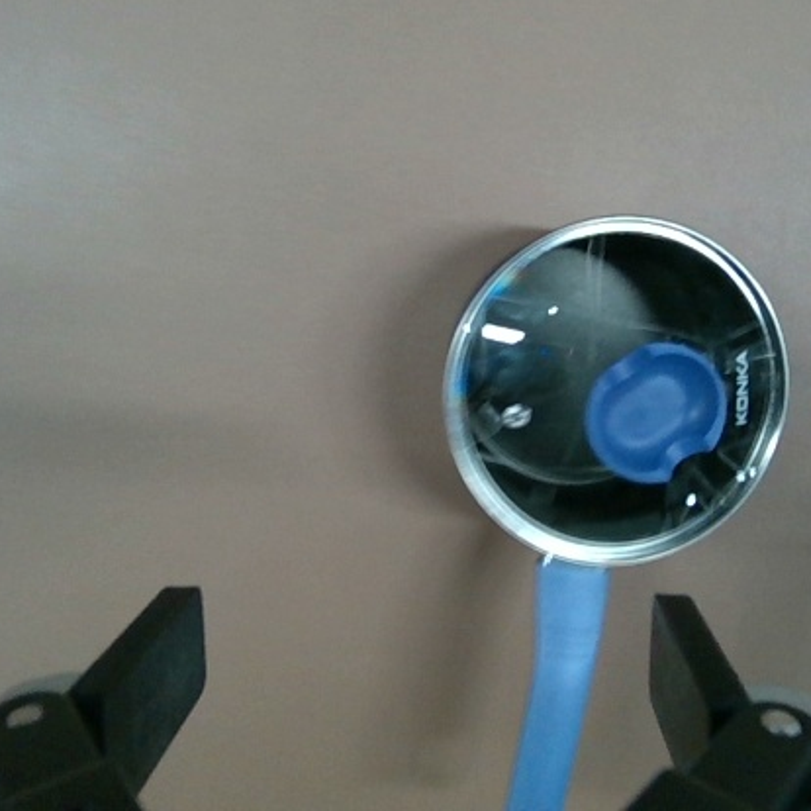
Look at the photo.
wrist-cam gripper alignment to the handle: 5.2 cm to the right and 13.1 cm down
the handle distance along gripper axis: 20.6 cm
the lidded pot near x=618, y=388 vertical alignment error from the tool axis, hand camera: 3.0 cm up
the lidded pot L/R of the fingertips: right
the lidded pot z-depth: 33.4 cm
